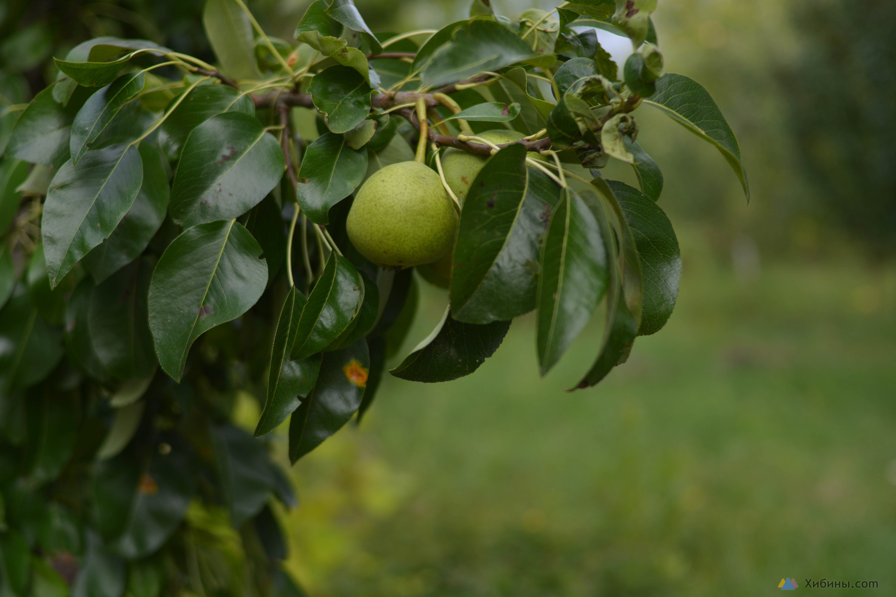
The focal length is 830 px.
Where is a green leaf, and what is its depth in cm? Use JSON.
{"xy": [569, 278], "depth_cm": 35.5}
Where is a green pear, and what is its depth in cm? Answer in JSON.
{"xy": [402, 217], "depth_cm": 39.4}
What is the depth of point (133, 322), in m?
0.502
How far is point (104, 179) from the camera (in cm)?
43.8
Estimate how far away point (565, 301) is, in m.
0.351
